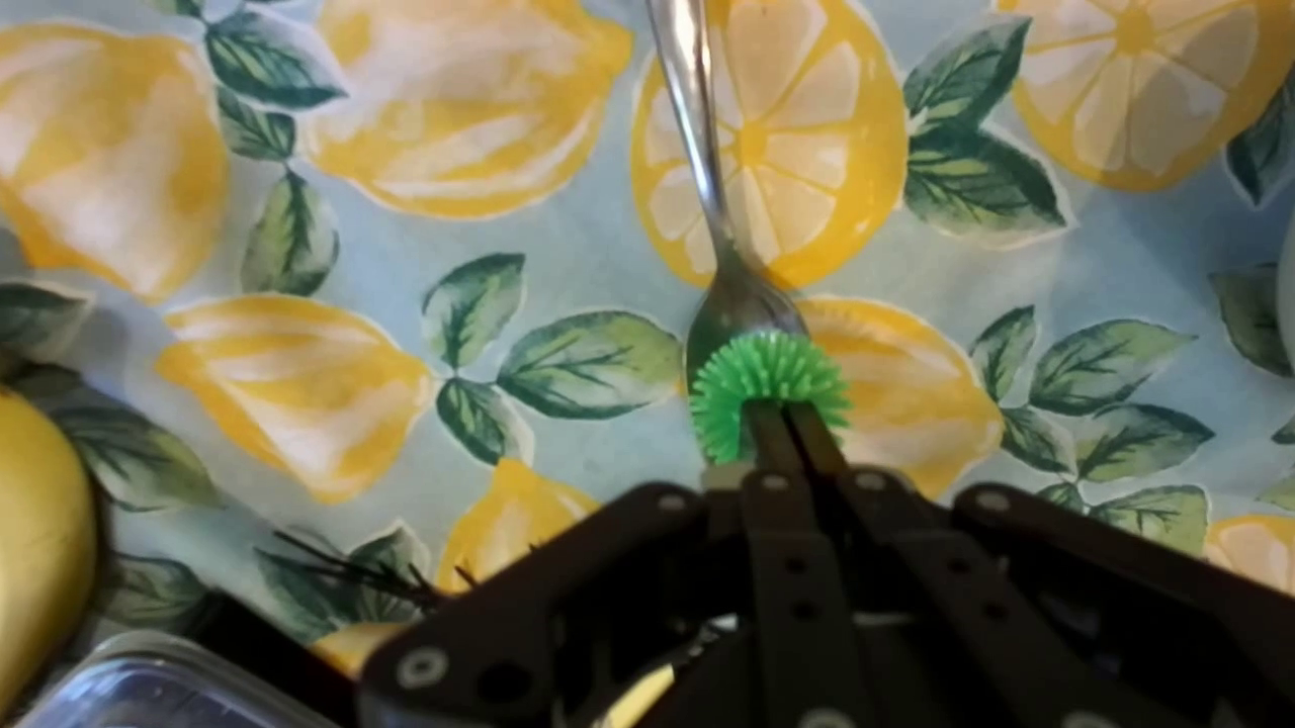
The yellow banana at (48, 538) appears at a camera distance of 0.22 meters.
